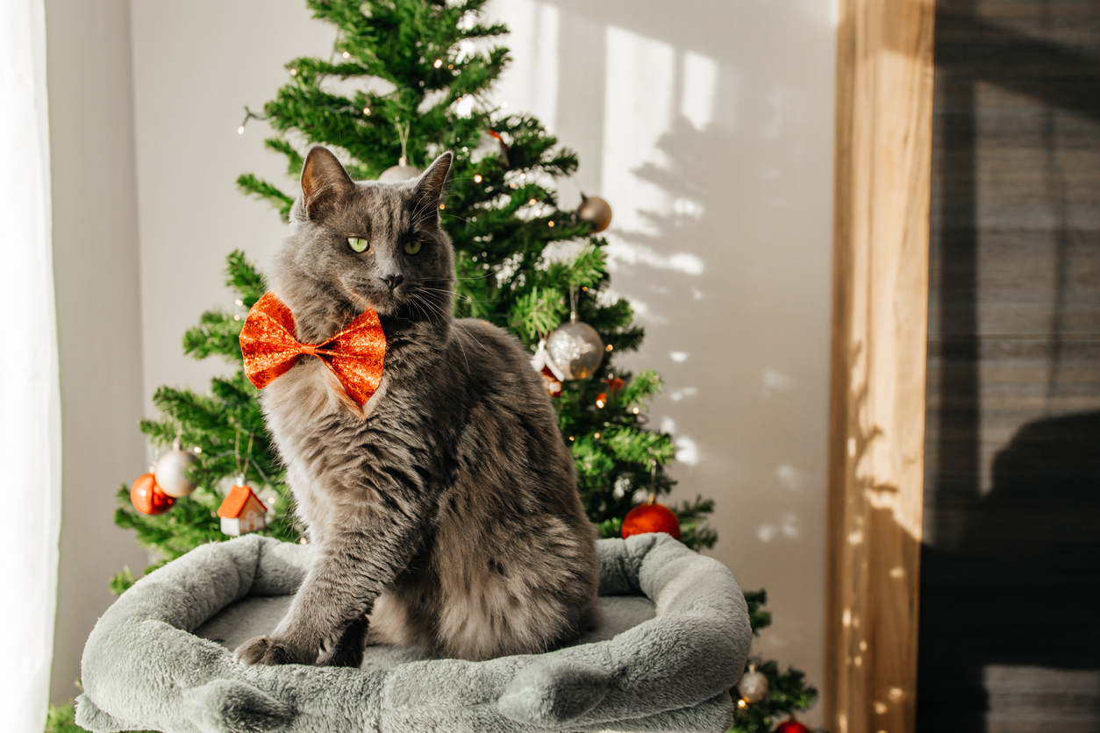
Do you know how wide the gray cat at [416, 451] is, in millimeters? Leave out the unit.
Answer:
202
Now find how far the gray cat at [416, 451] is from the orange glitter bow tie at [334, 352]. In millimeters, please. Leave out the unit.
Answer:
92
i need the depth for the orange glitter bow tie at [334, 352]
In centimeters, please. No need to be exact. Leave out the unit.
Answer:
56
